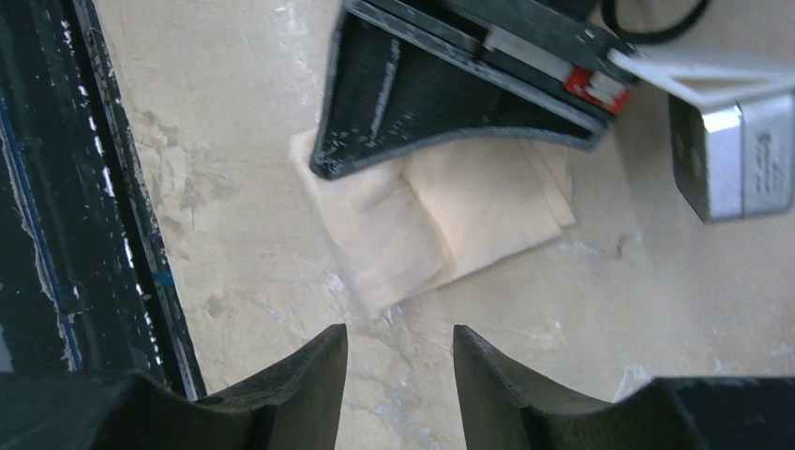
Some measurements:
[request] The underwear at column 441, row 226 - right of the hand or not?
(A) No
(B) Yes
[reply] (B)
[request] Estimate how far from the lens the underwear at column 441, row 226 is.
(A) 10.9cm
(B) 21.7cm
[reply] (B)
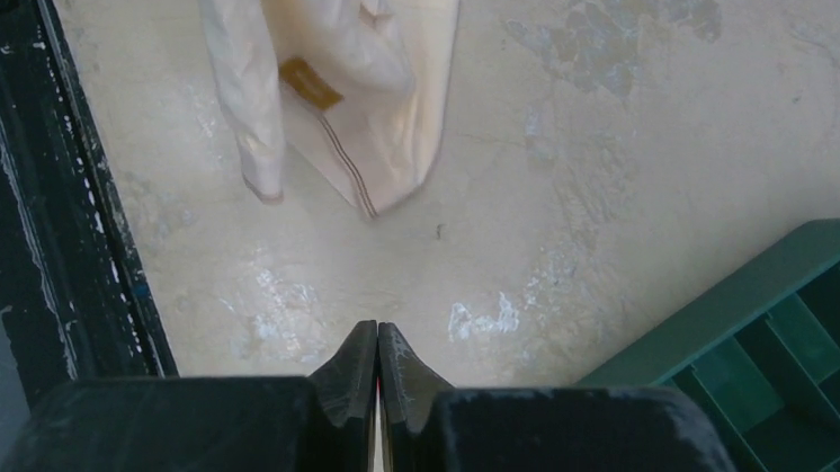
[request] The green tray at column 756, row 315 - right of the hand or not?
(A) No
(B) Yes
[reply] (B)
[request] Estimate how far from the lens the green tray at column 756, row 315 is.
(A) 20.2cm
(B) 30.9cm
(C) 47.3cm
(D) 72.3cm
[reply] (B)
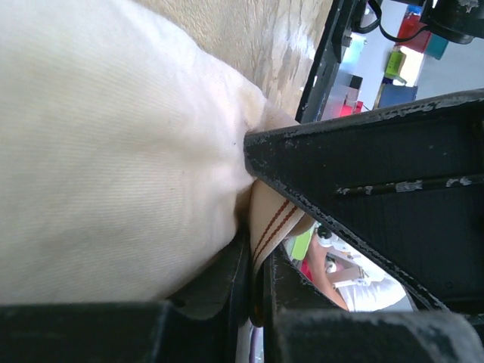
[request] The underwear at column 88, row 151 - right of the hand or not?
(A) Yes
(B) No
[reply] (B)
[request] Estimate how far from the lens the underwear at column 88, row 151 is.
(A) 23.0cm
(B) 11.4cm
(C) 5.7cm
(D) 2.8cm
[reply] (C)
